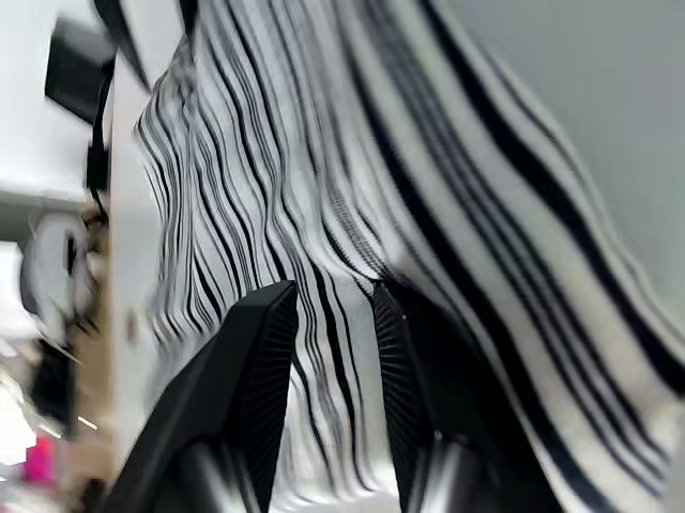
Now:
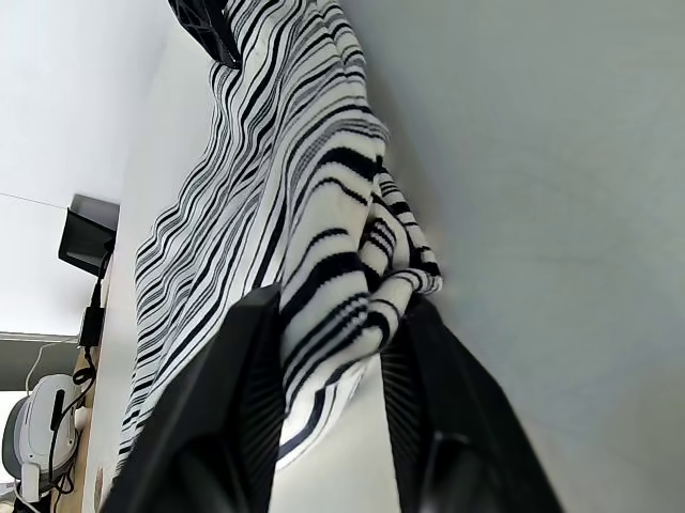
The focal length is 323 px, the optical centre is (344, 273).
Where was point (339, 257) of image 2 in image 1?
moved
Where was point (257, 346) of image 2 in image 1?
on the gripper
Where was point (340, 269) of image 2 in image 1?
moved
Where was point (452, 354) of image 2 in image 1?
on the gripper
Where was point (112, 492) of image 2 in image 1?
on the gripper
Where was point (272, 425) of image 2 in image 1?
on the gripper
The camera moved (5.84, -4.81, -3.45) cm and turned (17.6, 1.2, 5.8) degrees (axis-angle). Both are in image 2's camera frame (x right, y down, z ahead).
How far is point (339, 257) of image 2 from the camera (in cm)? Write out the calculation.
Match in image 1: it moved, so can't triangulate
Depth by eye ≈ 7.1 cm
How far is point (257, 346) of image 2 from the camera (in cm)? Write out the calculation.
Match in image 1: it moves with the camera, so can't triangulate
Depth by eye ≈ 6.2 cm
